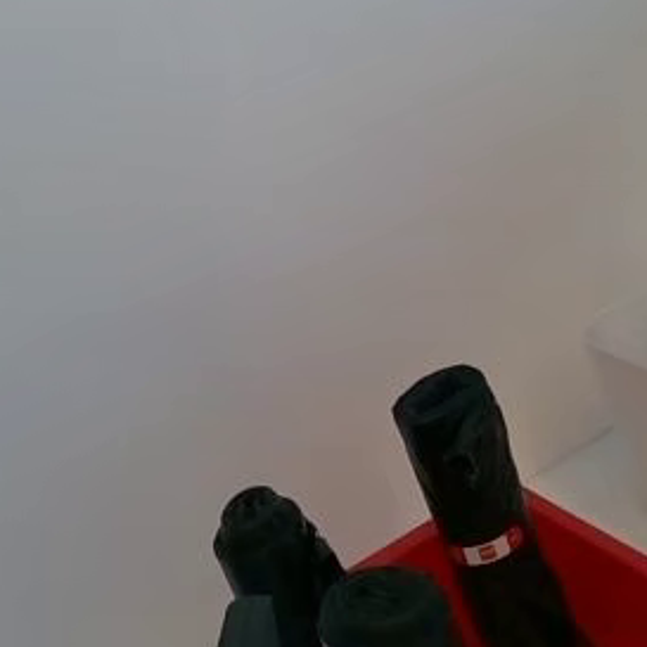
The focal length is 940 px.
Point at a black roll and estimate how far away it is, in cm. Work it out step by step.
Location: (449, 415)
Endpoints: (447, 542), (526, 511)
Size in the image = sqrt((526 - 447)**2 + (542 - 511)**2) = 85 px
True size ~ 3.8 cm
Distance = focal length * true size / size in the image = 940 * 3.8 / 85 = 42.0 cm
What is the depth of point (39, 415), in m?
0.471
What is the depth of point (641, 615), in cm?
41.4
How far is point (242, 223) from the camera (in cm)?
50.6
